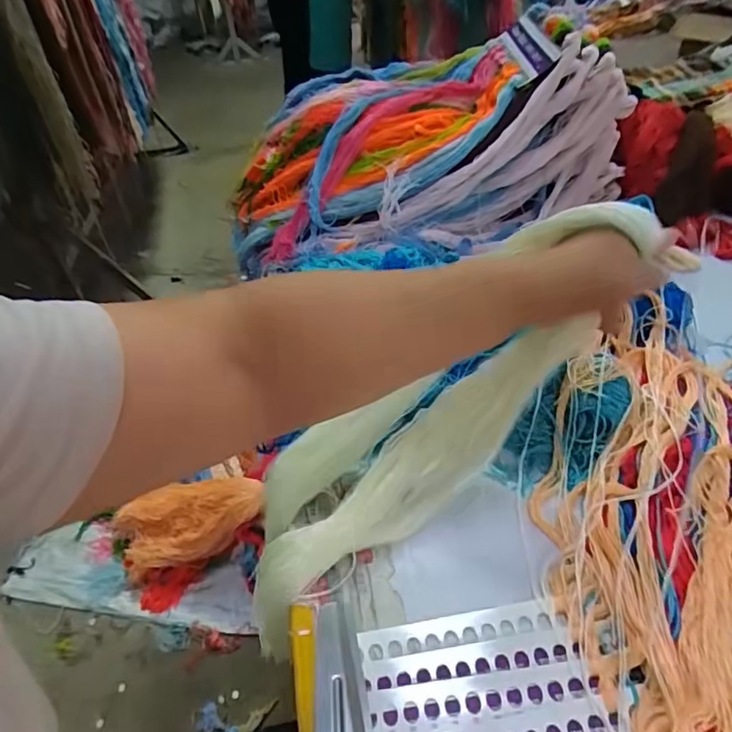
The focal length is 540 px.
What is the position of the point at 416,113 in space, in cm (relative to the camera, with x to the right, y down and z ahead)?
(7.1, -35.9, 76.5)

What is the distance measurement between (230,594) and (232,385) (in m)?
0.86

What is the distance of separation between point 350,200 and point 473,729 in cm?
65.7

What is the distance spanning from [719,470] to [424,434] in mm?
240

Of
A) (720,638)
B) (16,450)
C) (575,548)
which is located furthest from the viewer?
(575,548)

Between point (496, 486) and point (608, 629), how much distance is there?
0.14 meters

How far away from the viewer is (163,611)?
3.359ft

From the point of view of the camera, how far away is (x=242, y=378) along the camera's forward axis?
1.011 ft

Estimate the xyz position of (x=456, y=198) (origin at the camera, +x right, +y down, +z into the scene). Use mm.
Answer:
(131, -244, 782)

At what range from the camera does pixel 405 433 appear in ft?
1.51

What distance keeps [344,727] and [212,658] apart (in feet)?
2.42

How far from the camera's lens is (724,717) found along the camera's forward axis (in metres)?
0.32

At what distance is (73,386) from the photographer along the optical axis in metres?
0.22

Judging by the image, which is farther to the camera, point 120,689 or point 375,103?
point 120,689

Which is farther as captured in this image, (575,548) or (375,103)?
(375,103)

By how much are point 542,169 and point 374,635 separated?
66.5 centimetres

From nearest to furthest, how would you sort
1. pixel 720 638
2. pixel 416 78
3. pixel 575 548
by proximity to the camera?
1. pixel 720 638
2. pixel 575 548
3. pixel 416 78

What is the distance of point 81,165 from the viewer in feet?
4.67

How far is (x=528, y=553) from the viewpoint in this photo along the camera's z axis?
425 mm

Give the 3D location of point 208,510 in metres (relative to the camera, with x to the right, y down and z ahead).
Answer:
(-0.302, 0.277, 1.032)

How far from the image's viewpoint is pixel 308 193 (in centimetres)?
78.7

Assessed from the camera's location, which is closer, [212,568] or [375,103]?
[375,103]

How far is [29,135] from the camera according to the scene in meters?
1.33
